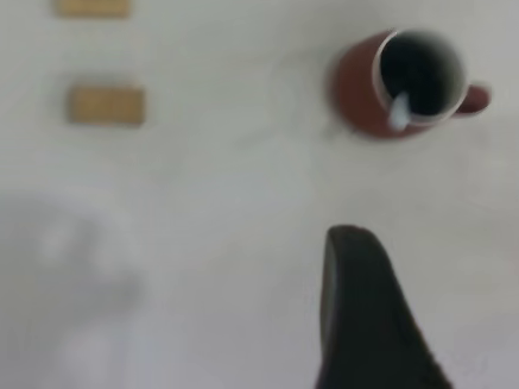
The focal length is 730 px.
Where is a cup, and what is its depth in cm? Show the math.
Position in the image: (418, 64)
Opposite edges: (334, 104), (463, 62)
Apparent size = sqrt((463 - 334)^2 + (104 - 62)^2) = 136 px
True size: about 11.3 cm
Distance from the camera = focal length * true size / apparent size = 730 * 11.3 / 136 = 60.7 cm
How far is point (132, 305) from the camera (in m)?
0.592
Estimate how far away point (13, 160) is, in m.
0.594
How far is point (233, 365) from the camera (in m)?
0.599
